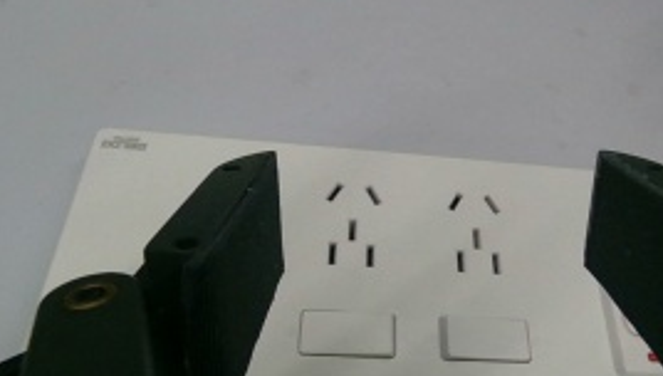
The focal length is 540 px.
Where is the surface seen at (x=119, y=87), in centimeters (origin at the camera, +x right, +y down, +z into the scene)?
(-8.9, -4.3, 24.2)

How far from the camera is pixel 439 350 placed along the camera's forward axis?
16.5 cm

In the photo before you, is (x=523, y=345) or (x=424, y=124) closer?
(x=523, y=345)

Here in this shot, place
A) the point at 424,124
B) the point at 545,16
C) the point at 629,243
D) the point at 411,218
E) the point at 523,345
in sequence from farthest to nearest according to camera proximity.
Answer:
the point at 545,16 → the point at 424,124 → the point at 411,218 → the point at 523,345 → the point at 629,243

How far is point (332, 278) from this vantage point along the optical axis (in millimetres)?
176

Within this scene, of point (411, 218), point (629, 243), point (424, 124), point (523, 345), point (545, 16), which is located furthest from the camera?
point (545, 16)

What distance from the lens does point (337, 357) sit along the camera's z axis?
16.3cm

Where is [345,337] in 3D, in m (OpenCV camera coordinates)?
(0.005, 0.046, 0.166)

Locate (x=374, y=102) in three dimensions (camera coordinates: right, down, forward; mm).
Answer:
(20, -38, 238)

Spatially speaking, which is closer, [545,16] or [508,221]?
[508,221]

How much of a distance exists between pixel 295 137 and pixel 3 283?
0.376ft

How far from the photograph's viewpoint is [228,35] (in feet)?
0.844

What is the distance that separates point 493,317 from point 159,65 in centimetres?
17.8

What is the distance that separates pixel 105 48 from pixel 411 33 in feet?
0.459

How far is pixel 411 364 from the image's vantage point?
0.162 metres

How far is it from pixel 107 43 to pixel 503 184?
0.606 ft

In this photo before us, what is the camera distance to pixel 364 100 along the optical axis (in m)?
0.239

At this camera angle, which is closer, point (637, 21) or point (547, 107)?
point (547, 107)

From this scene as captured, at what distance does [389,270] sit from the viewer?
0.177 m

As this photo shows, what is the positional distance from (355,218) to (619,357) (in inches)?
3.89

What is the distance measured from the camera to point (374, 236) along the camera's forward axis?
0.183 m

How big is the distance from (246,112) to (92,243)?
0.275ft

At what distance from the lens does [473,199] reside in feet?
0.627
